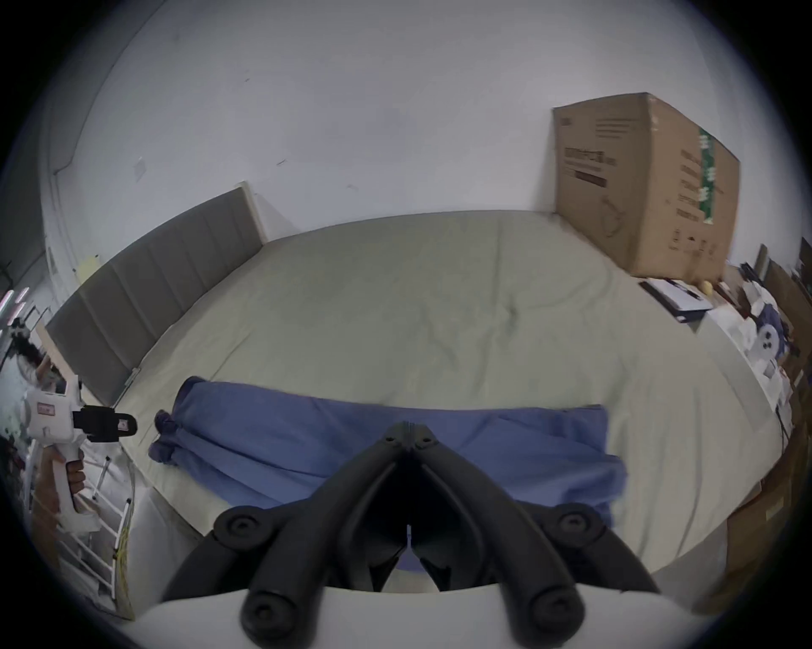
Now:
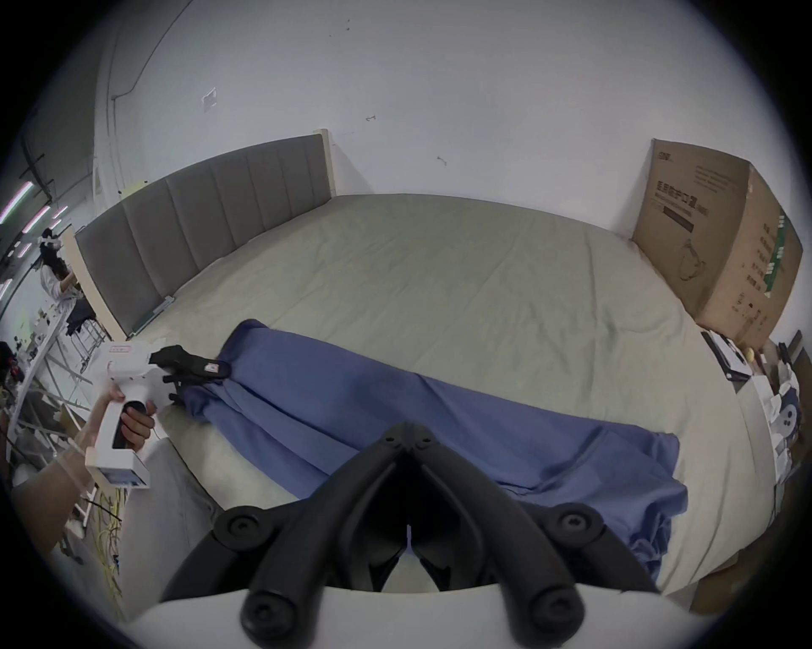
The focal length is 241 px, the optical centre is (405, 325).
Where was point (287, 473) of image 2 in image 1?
[228, 489]
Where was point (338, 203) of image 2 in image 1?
[269, 249]
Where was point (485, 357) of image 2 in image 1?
[375, 370]
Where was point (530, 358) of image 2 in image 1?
[418, 361]
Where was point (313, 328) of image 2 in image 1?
[242, 374]
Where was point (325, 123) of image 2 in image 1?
[243, 175]
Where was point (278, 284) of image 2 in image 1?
[217, 341]
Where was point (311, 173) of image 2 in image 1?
[239, 226]
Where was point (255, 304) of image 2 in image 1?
[200, 362]
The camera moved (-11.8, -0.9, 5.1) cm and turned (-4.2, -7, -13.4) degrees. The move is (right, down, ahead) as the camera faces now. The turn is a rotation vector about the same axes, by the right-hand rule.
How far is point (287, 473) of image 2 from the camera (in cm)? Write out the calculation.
Match in image 1: (228, 489)
Lens distortion: too large to triangulate
Estimated depth ≈ 18.6 cm
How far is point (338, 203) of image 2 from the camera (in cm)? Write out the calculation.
Match in image 1: (269, 249)
Lens distortion: too large to triangulate
Estimated depth ≈ 99.9 cm
